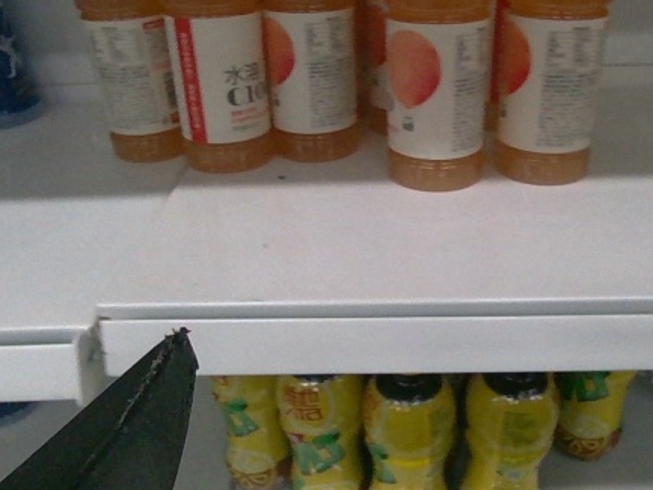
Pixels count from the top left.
Prompt: Quick one: depth of the point at (x=213, y=150)?
Response: 41.9 cm

Prompt: How far does the point at (x=118, y=445) lie from the point of view of this shot?
Response: 7.8 cm

Prompt: Let me check the distance from the point at (x=118, y=445) to the point at (x=153, y=288).
Response: 24.4 cm

